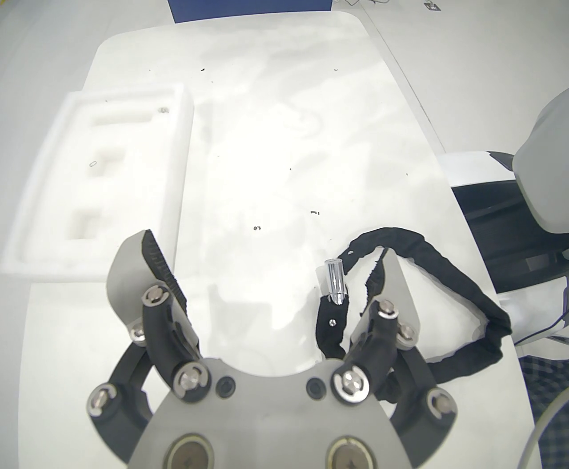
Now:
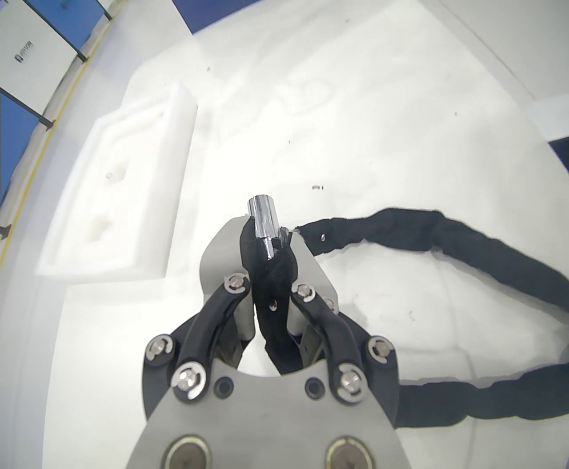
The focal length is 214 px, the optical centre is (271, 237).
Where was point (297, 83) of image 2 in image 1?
[294, 114]
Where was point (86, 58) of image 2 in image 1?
[13, 2]
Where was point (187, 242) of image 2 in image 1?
[195, 246]
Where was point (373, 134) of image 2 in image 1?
[355, 176]
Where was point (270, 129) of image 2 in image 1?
[273, 151]
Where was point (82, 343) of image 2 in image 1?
[66, 349]
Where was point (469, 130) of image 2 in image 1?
[415, 186]
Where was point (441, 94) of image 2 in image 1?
[400, 154]
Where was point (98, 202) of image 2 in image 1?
[80, 193]
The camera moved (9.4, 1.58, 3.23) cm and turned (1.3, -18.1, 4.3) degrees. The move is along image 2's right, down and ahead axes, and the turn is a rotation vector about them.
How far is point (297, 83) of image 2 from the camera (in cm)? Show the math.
Match in image 1: (294, 114)
Lens distortion: too large to triangulate
Estimated depth ≈ 29.3 cm
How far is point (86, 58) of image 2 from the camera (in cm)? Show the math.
Match in image 1: (13, 2)
Lens distortion: too large to triangulate
Estimated depth ≈ 286.6 cm
